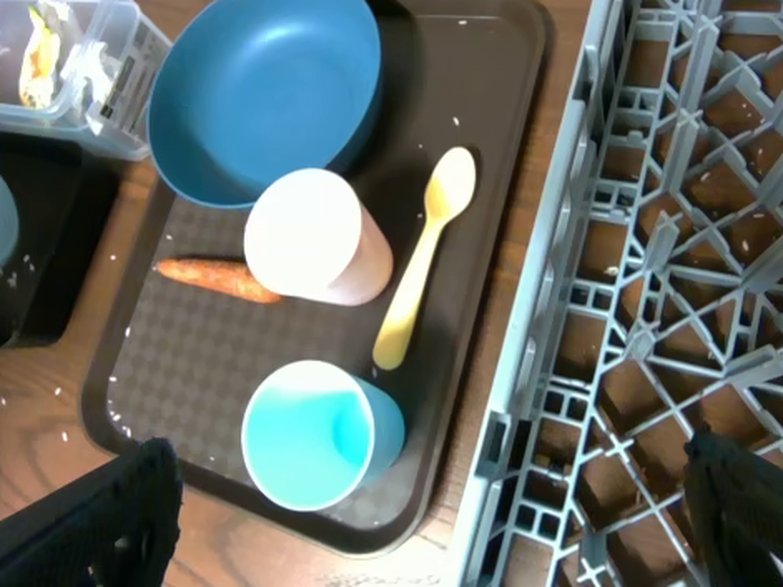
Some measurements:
For the carrot @ <221, 276> and the dark blue bowl @ <266, 87>, the object farther from the fingertips of the gripper is the dark blue bowl.
The gripper lines up with the black tray @ <192, 346> by moving to the left.
the on-screen vertical direction for getting the black tray @ <192, 346> to the dark blue bowl @ <266, 87> is up
